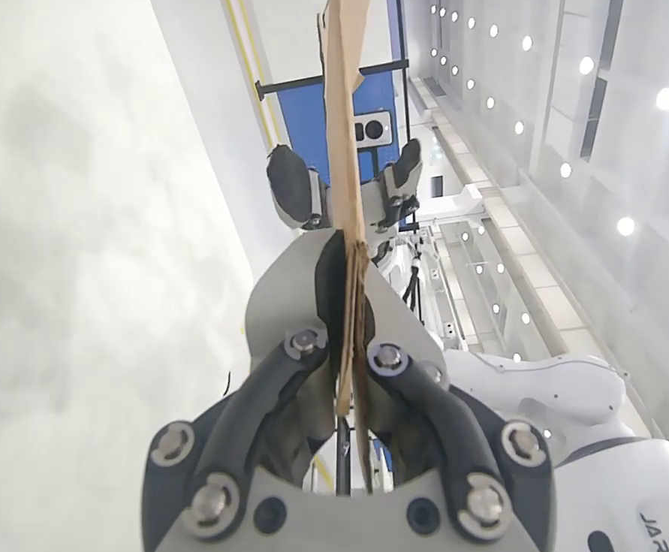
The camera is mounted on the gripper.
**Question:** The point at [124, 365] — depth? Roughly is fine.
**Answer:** It's about 0.3 m away.

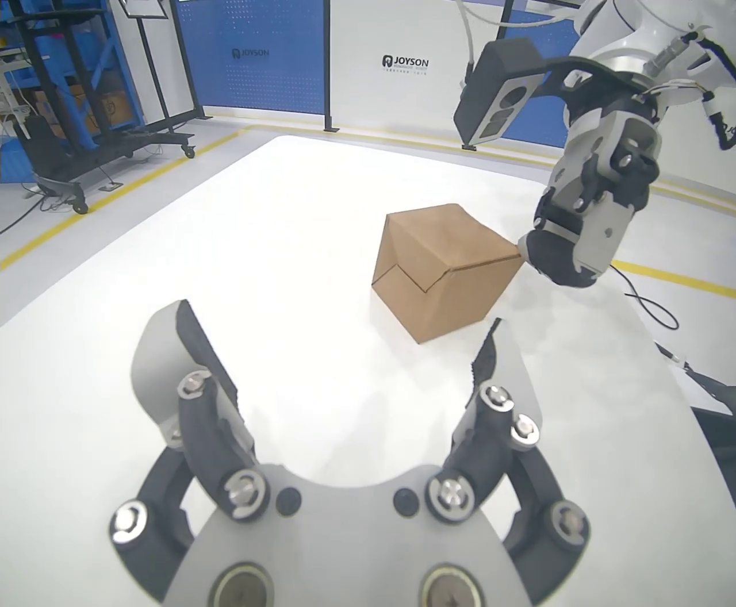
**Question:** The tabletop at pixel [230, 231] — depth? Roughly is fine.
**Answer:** It's about 0.3 m away.

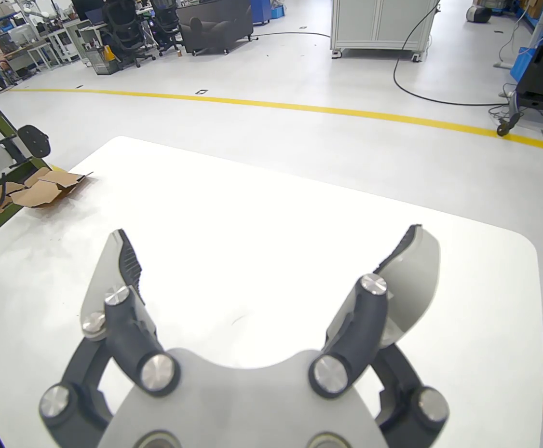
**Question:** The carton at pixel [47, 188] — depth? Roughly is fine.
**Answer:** It's about 0.5 m away.

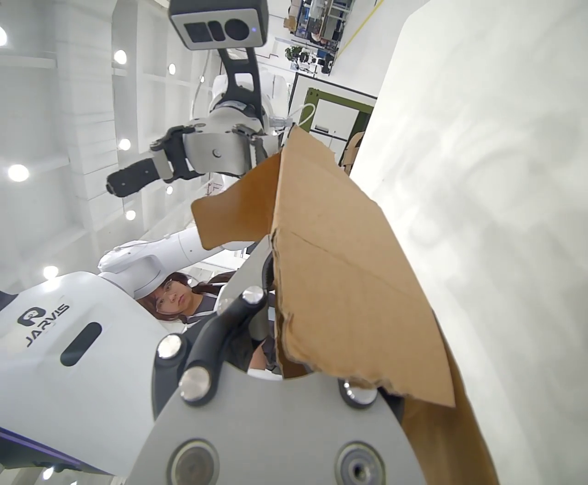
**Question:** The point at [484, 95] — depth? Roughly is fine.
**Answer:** It's about 0.2 m away.

